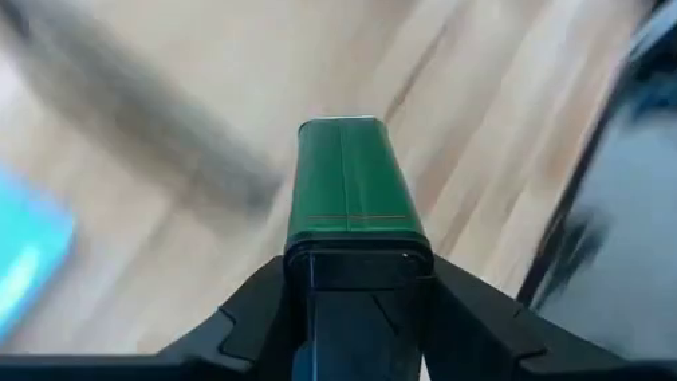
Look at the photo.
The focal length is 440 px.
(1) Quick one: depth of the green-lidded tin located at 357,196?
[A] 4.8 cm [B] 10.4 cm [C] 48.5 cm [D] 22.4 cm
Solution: B
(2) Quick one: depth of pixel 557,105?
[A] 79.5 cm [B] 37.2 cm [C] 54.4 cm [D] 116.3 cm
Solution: C
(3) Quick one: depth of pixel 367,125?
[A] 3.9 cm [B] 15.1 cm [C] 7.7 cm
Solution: B
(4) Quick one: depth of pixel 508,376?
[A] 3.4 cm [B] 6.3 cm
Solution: B
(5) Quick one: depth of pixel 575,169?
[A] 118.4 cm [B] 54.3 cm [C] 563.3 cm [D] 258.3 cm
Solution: B
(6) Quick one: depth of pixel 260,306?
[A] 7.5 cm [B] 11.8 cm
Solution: A
